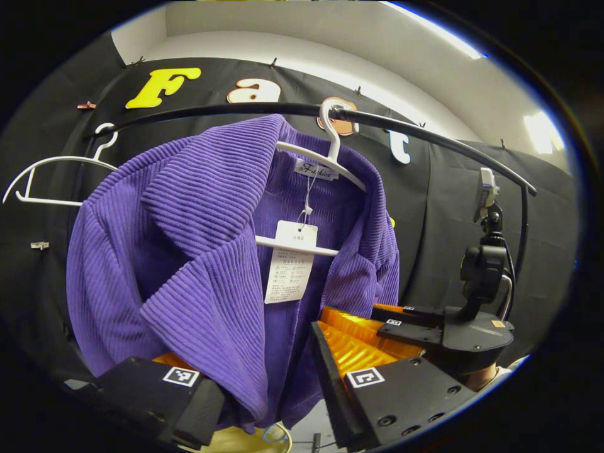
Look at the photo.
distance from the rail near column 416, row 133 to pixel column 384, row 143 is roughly 796 mm
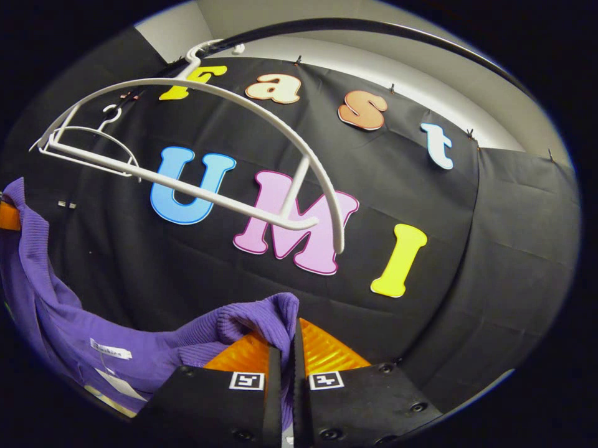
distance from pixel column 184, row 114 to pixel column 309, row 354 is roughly 950 mm
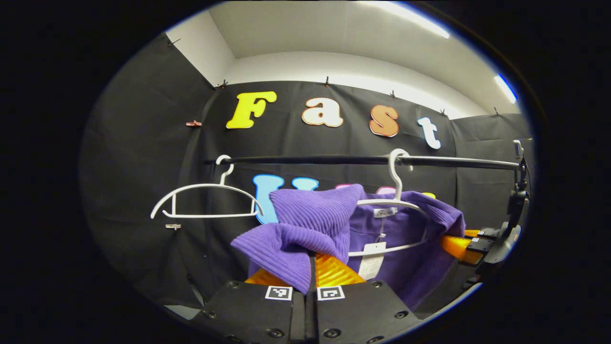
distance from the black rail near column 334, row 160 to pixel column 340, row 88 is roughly 926 mm
